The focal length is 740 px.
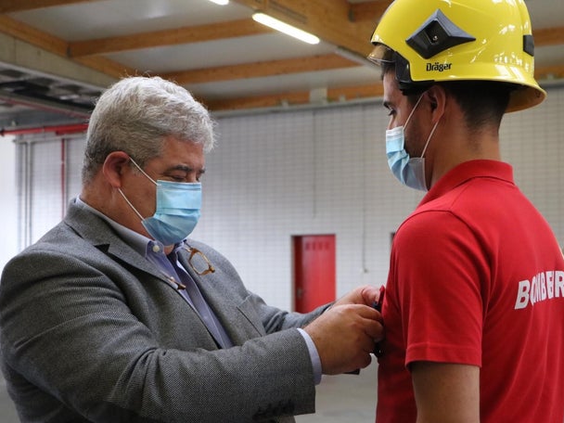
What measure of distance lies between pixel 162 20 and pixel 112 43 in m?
1.37

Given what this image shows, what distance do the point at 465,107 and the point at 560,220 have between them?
11870 millimetres

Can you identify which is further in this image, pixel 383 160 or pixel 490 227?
pixel 383 160

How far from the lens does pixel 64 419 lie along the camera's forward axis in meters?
1.73

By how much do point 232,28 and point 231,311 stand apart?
379 inches

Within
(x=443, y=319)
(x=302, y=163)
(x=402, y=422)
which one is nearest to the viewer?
(x=443, y=319)

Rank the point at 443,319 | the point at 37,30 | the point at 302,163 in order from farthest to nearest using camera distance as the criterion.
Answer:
the point at 302,163
the point at 37,30
the point at 443,319

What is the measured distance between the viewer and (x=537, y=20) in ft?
35.4

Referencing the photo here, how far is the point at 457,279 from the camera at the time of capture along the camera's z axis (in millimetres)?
1291

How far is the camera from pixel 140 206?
6.47 feet

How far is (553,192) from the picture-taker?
12622mm

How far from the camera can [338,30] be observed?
410 inches

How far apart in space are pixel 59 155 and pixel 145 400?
17.4 meters

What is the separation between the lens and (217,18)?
1123 cm

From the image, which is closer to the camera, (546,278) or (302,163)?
(546,278)

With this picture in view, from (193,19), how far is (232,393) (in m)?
10.3

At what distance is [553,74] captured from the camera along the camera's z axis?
41.4ft

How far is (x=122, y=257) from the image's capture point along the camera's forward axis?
1.82 meters

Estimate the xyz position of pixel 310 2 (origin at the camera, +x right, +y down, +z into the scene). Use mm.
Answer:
(379, -2798, 9829)

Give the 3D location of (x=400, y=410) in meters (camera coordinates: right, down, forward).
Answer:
(0.25, 0.42, 1.54)

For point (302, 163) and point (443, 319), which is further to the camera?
point (302, 163)

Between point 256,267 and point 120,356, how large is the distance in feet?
46.3

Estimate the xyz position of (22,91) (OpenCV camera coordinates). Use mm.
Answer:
(-4933, -2287, 14136)
